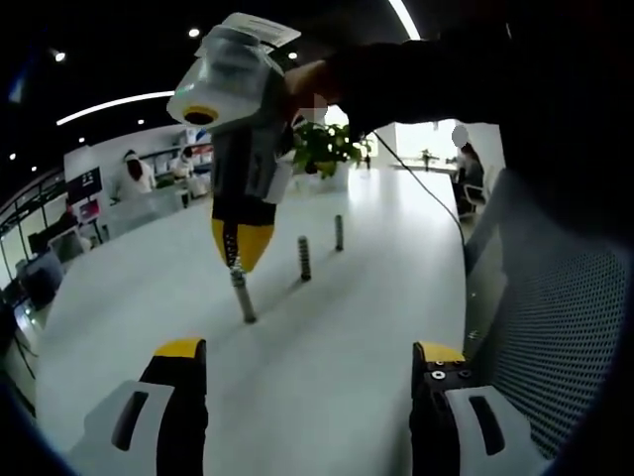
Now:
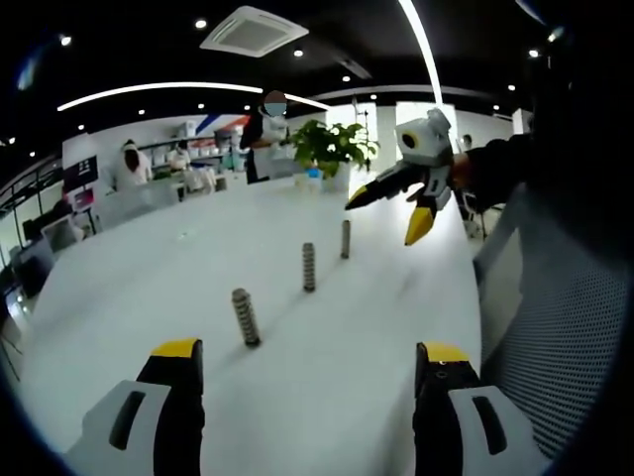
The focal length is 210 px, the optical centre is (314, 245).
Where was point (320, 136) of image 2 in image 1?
[317, 137]
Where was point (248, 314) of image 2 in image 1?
[249, 298]
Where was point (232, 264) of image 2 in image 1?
hidden
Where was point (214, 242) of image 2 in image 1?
hidden
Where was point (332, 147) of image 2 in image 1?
[329, 147]
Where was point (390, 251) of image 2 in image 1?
[383, 242]
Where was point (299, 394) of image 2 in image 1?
[293, 366]
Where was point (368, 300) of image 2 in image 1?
[358, 286]
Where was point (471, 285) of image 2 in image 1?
[460, 269]
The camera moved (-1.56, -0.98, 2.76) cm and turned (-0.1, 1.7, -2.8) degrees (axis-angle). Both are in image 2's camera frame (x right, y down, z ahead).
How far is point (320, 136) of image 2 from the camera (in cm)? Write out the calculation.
In image 1: (317, 137)
Lens distortion: too large to triangulate
Depth by eye ≈ 78.6 cm
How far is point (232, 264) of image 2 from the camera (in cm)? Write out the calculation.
In image 1: hidden, so can't triangulate
Depth by eye ≈ 31.7 cm
